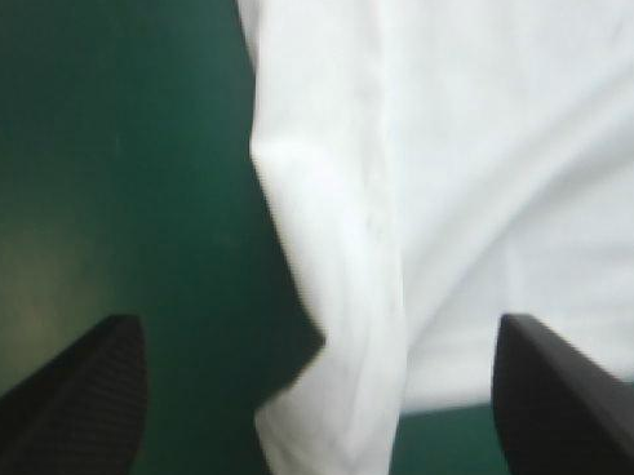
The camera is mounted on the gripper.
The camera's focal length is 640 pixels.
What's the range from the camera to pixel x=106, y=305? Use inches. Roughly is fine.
9 in.

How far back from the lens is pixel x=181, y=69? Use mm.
227 mm.

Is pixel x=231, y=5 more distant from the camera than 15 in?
Nope.

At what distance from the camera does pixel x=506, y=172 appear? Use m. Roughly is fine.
0.23 m.

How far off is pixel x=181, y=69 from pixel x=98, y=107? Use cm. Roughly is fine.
3 cm.

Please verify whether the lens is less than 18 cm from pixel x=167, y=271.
Nope.

